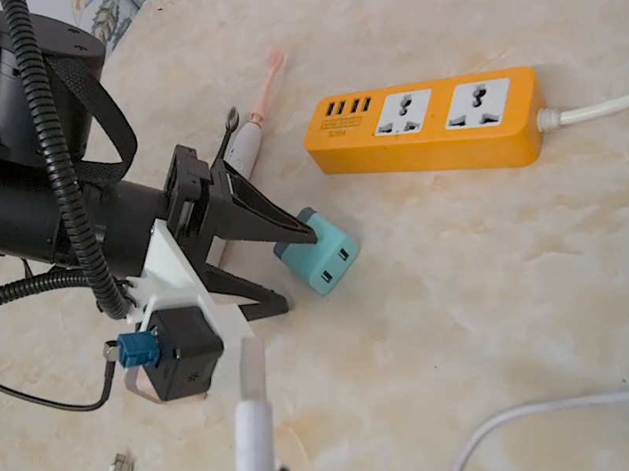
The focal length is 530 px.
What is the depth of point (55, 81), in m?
0.241
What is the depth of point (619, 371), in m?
0.245
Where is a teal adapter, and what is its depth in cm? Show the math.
Pixel: (320, 260)
Edges: (298, 275), (334, 226)
Apparent span = sqrt((334 - 298)^2 + (275 - 226)^2) = 61 px
Real span: about 3.9 cm
Distance = focal length * real span / apparent span = 530 * 3.9 / 61 = 33.9 cm
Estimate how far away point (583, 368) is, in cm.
25.4
